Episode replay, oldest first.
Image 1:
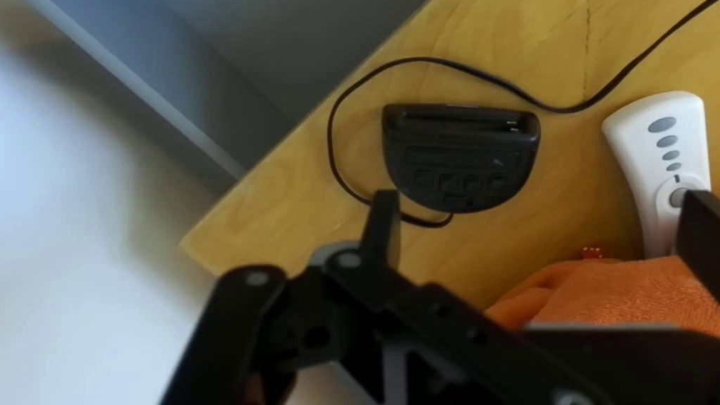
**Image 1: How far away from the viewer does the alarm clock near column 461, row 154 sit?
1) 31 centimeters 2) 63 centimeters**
1)

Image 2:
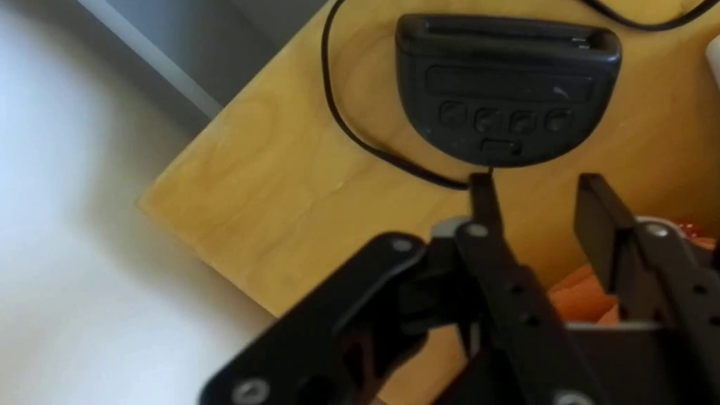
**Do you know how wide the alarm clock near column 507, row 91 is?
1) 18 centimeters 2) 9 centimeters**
2)

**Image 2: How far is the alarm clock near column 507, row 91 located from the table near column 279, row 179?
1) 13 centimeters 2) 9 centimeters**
1)

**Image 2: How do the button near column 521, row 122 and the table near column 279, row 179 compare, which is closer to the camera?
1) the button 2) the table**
1)

